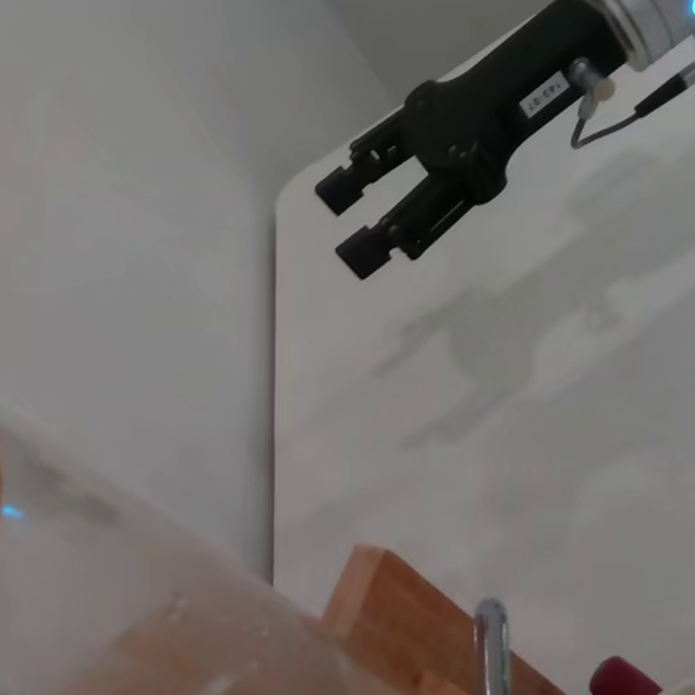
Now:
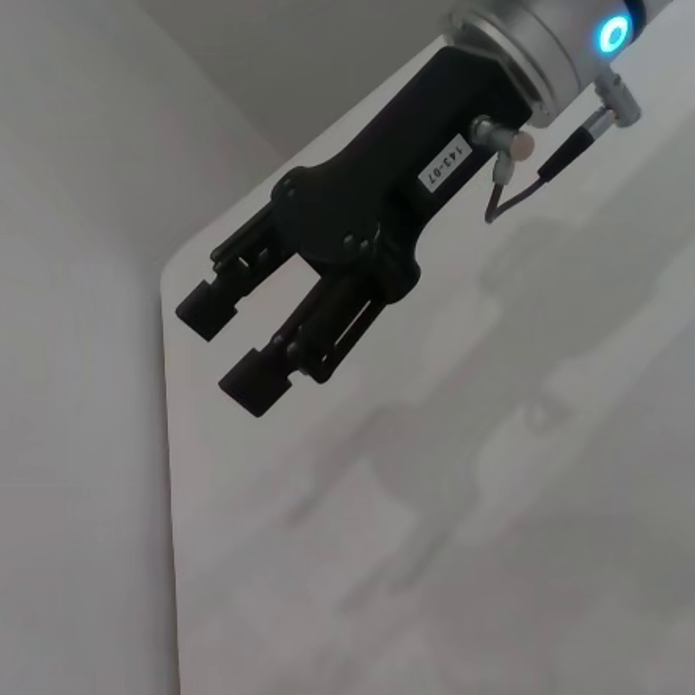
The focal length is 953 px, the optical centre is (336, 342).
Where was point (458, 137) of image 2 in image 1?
[559, 73]
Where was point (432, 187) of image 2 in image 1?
[530, 113]
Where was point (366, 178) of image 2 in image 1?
[476, 98]
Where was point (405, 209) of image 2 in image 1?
[505, 129]
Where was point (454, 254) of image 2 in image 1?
[537, 193]
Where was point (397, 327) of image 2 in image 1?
[476, 252]
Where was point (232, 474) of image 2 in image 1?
[311, 366]
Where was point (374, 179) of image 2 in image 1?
[482, 100]
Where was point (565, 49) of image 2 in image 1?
[662, 9]
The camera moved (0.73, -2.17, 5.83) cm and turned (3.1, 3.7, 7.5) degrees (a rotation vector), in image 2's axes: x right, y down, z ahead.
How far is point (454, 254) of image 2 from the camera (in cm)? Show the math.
In image 1: (537, 193)
Lens distortion: small
Without the rotation = (537, 193) rotated by (-3.1, -3.7, -7.5) degrees = (455, 226)
Parallax in y = 226 - 254 = -28 px
Pixels from centre = 226 - 342 = -116 px
Depth = (focal length * move down - pixels from centre * move ahead) / parallax = (953 * (-2.17) - (-116) * 5.83) / (-28) = (-2068.01 - (-676.28)) / (-28) = -1391.73 / (-28) = 49.7 cm
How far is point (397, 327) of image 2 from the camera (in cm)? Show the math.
In image 1: (476, 252)
Lens distortion: small
Without the rotation = (476, 252) rotated by (-3.1, -3.7, -7.5) degrees = (404, 291)
Parallax in y = 291 - 327 = -36 px
Pixels from centre = 291 - 342 = -51 px
Depth = (focal length * move down - pixels from centre * move ahead) / parallax = (953 * (-2.17) - (-51) * 5.83) / (-36) = (-2068.01 - (-297.33)) / (-36) = -1770.68 / (-36) = 49.2 cm
